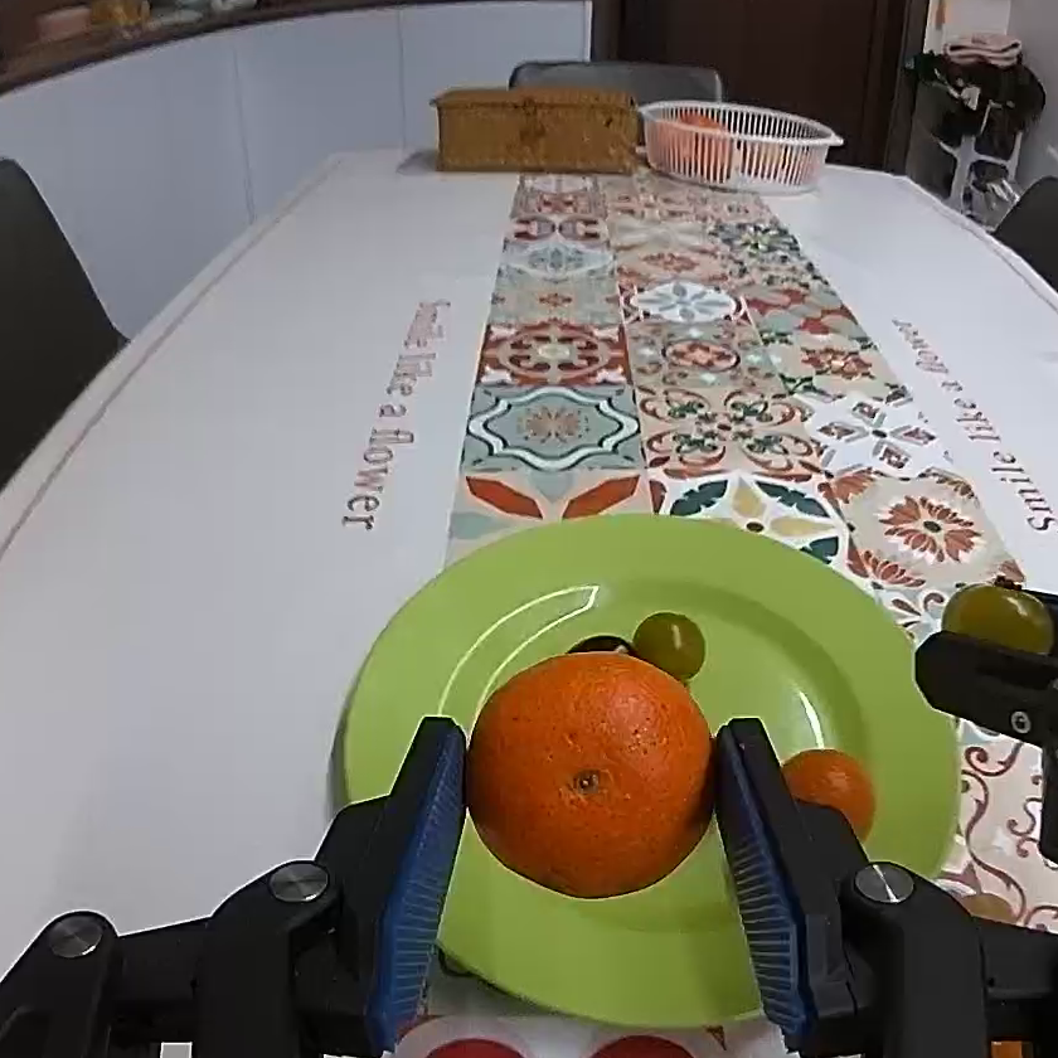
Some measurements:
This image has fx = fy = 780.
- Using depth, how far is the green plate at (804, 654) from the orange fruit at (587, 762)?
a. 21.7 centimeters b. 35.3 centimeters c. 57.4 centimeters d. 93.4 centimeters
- a. 21.7 centimeters
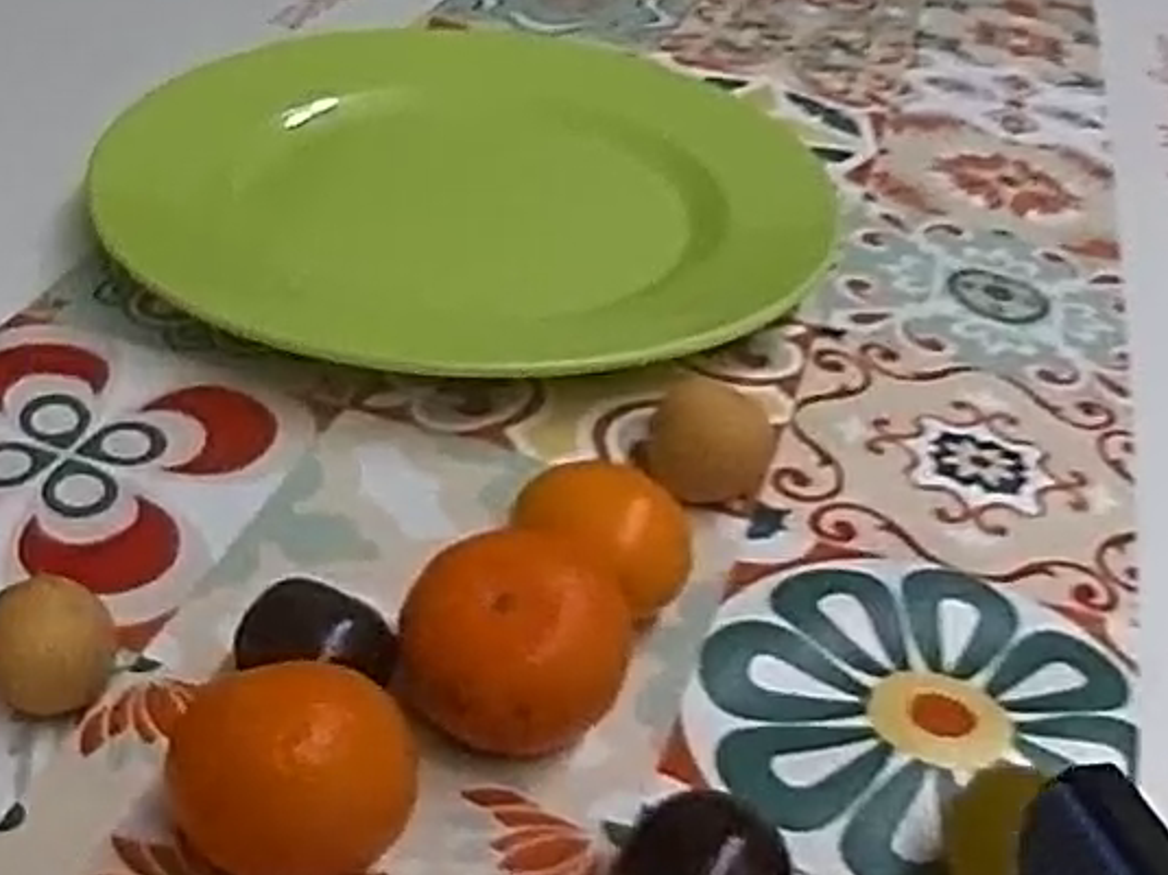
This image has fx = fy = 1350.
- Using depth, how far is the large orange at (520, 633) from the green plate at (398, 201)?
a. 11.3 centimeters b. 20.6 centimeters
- b. 20.6 centimeters
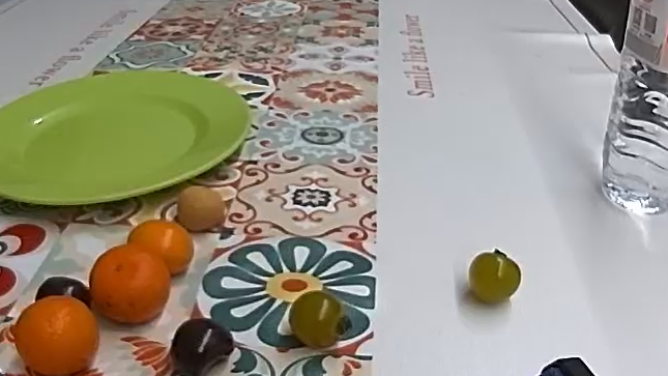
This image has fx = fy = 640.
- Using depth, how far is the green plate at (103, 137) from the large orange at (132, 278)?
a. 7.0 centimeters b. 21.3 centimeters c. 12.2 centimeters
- b. 21.3 centimeters
